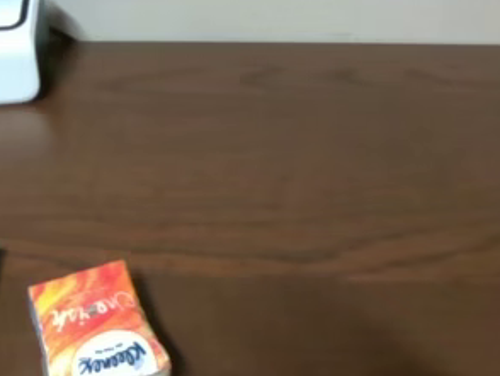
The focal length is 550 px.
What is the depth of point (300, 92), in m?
0.502
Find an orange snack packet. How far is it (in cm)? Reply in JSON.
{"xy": [106, 358], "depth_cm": 24.2}
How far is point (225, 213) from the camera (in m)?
0.366
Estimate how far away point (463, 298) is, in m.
0.305
